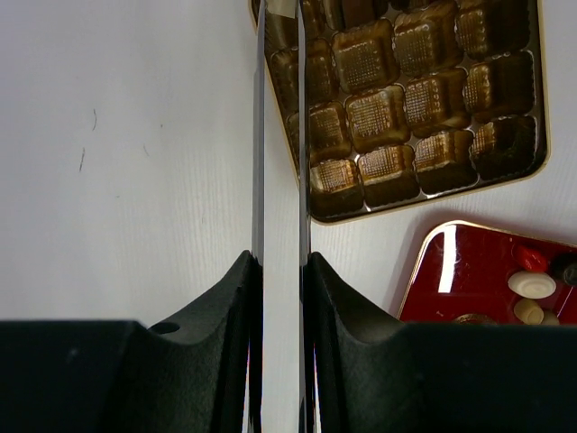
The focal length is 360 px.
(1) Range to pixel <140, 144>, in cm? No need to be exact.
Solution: 33 cm.
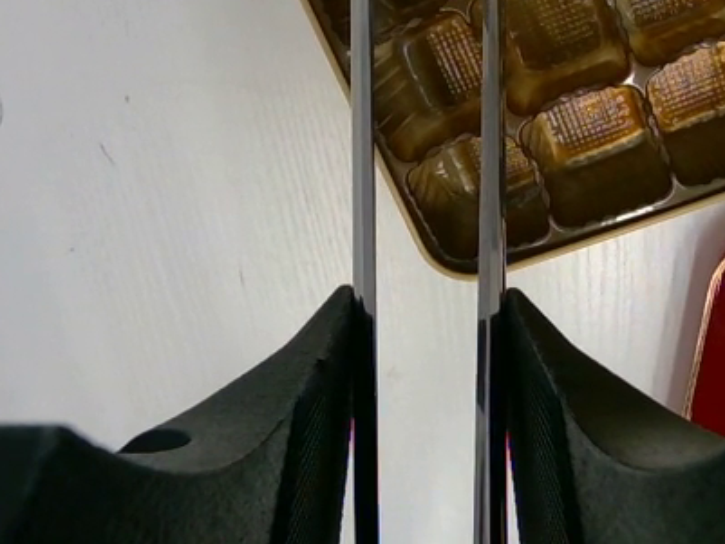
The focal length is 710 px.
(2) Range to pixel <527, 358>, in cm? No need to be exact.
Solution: 11 cm.
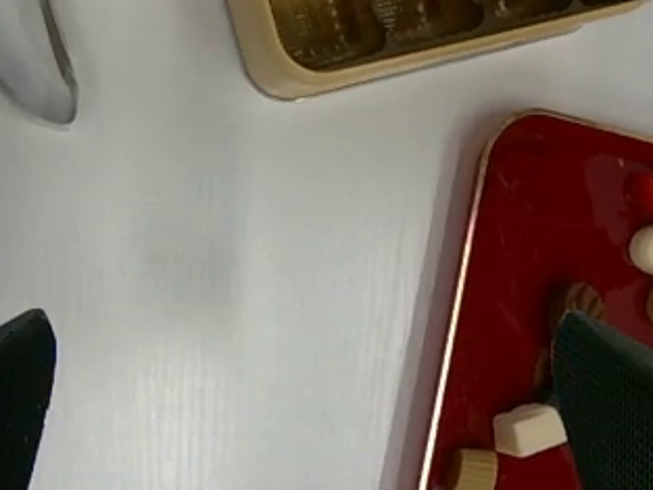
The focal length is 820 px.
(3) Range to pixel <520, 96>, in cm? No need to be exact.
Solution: 39 cm.
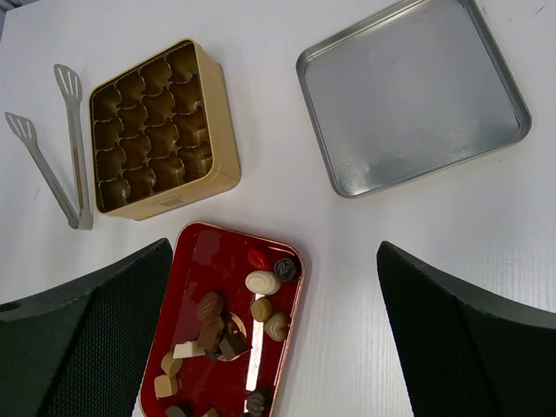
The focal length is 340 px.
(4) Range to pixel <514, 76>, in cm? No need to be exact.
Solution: 31 cm.
